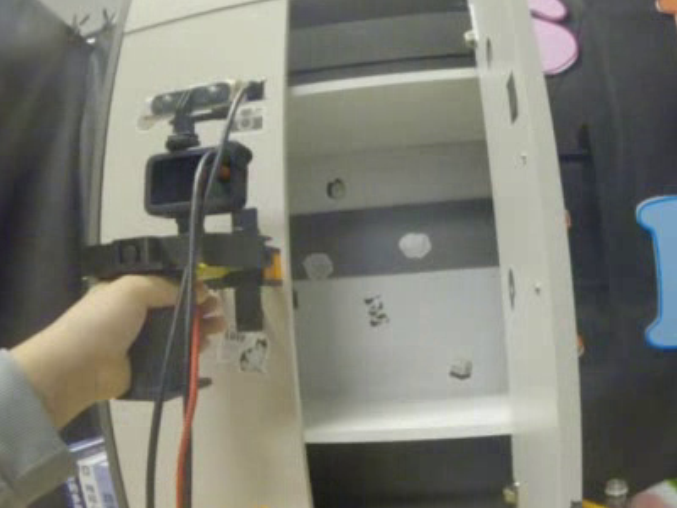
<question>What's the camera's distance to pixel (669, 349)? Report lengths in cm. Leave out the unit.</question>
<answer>84.3</answer>
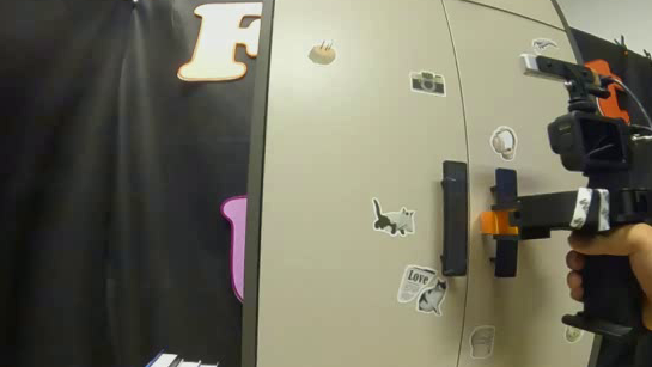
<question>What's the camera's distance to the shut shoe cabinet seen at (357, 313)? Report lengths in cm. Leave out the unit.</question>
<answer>40.1</answer>
